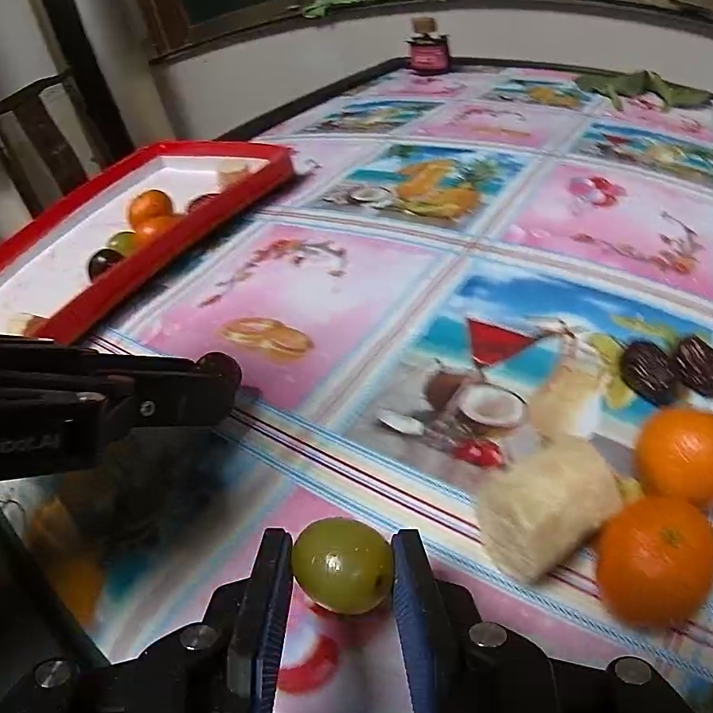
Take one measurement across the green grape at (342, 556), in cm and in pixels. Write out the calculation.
Actual span ≈ 2.5 cm
Opposite edges: (342, 517), (342, 616)
Span in pixels = 616 − 517 = 99 px
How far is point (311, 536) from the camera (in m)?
0.12
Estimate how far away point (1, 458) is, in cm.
9.6
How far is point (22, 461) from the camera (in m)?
0.10
